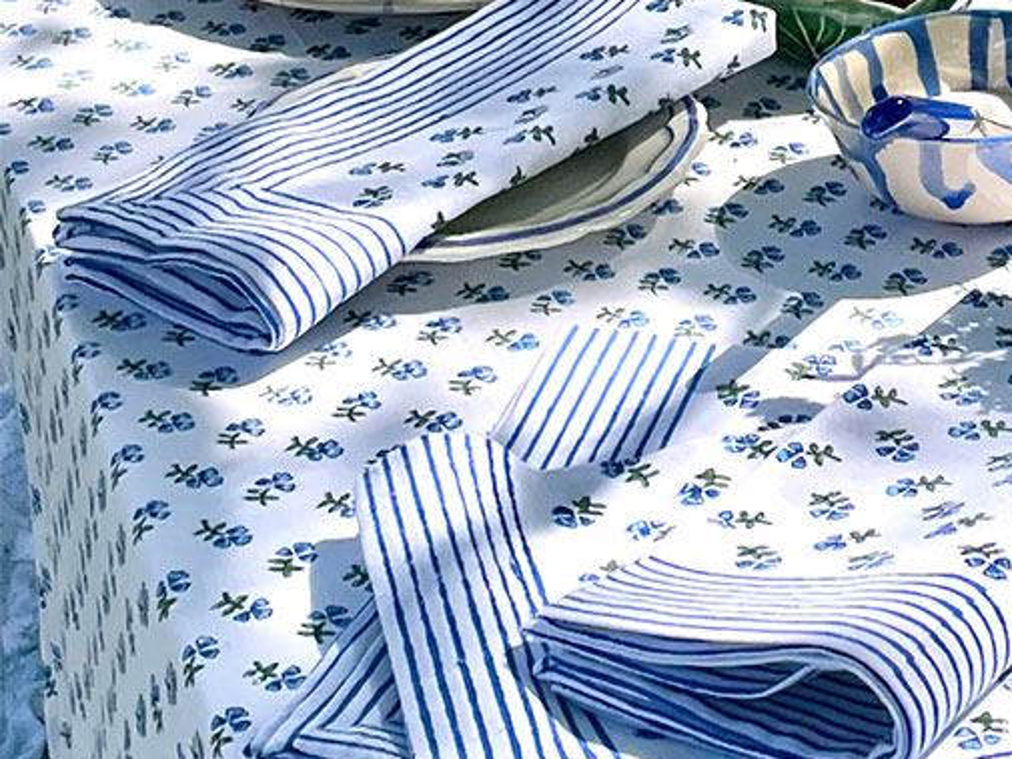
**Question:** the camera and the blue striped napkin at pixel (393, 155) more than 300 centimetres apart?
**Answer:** no

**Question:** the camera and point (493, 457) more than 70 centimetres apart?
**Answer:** yes

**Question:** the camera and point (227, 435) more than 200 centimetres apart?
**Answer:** no

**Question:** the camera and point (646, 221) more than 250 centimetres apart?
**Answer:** no

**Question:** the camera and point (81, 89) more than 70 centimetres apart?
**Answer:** yes

